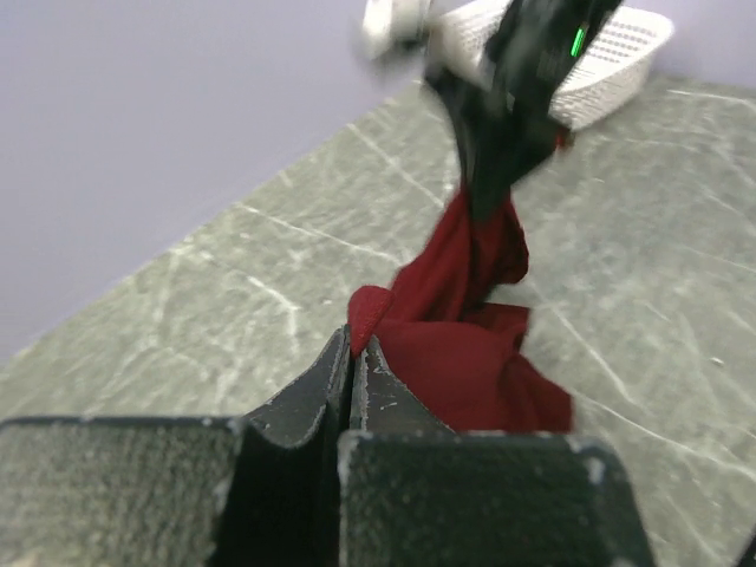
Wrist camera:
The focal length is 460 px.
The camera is 39.4cm above the table.
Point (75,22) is 29.0cm above the table.
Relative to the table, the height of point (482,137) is 21.8cm.
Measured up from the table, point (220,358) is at 0.0cm.
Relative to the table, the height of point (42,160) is 18.5cm.
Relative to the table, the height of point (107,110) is 19.9cm.
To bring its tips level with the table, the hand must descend 27.5cm.
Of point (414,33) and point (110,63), point (110,63) is lower.
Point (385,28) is 30.3cm above the table.
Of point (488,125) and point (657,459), point (657,459) is lower.
